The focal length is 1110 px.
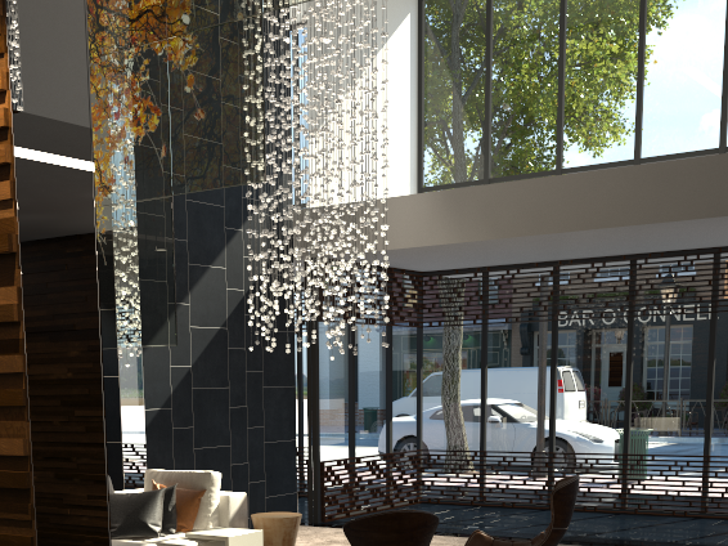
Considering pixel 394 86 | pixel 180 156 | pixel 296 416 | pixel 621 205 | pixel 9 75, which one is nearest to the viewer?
pixel 9 75

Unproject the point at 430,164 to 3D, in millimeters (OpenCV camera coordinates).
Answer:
(766, -1212, 14146)

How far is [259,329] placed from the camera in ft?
37.0

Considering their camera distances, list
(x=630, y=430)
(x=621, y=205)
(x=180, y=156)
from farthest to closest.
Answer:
(x=630, y=430), (x=621, y=205), (x=180, y=156)

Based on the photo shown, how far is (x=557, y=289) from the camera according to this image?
42.9 feet

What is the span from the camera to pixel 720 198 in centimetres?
1000

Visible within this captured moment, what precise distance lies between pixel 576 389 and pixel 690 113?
2986 mm

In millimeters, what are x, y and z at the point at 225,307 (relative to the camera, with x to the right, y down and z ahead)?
(-1317, 315, 10861)

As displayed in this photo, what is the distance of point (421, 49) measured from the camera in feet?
46.9

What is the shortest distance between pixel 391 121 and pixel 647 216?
166 inches

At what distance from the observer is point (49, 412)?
3.19 meters

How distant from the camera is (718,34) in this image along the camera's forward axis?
12535 mm

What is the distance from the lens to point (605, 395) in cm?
1273

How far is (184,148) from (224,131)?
20 cm

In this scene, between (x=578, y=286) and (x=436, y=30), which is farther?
(x=436, y=30)

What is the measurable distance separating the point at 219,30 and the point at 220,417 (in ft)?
21.9

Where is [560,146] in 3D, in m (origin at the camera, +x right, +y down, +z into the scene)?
(2.13, -1.30, 13.28)

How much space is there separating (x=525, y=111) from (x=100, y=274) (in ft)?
31.1

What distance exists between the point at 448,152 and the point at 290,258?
4.16 metres

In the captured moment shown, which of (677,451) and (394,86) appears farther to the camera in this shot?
(394,86)

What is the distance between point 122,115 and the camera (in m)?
4.65

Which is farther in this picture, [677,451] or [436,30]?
[436,30]

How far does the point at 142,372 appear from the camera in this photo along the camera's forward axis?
9.78 meters
